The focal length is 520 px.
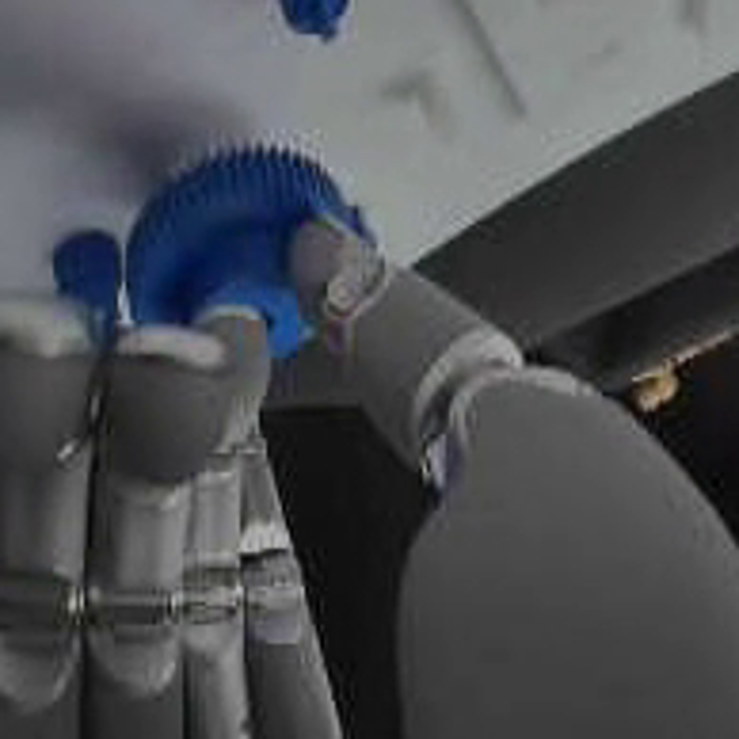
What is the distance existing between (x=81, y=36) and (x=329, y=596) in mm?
871

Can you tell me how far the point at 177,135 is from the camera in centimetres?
12.7

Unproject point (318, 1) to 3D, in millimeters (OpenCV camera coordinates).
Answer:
(-9, -56, 90)

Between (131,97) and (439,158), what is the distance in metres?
0.111

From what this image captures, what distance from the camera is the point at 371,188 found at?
0.188 metres

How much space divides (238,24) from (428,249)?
16.3cm

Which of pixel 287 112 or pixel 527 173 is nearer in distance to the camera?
pixel 287 112

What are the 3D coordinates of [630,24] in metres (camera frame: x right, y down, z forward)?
(0.079, -0.087, 0.138)

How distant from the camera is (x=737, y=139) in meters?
0.250

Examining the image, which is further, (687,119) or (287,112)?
(687,119)

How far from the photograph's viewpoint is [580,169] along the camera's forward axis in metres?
0.238

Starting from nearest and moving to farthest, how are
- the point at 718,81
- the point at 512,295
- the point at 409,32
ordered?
the point at 409,32 < the point at 718,81 < the point at 512,295

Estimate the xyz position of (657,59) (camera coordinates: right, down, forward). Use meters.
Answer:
(0.101, -0.091, 0.159)

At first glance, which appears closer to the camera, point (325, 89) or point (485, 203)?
point (325, 89)

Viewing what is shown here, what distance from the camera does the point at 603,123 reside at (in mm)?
196

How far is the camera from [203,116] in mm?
126

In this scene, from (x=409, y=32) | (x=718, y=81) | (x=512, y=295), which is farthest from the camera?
(x=512, y=295)

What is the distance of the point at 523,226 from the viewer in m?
0.285

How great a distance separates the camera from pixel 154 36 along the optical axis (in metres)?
0.098

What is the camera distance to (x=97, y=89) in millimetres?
102

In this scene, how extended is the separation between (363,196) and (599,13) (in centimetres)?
9.6

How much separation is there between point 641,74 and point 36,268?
213 mm

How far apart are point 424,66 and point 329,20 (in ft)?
0.185
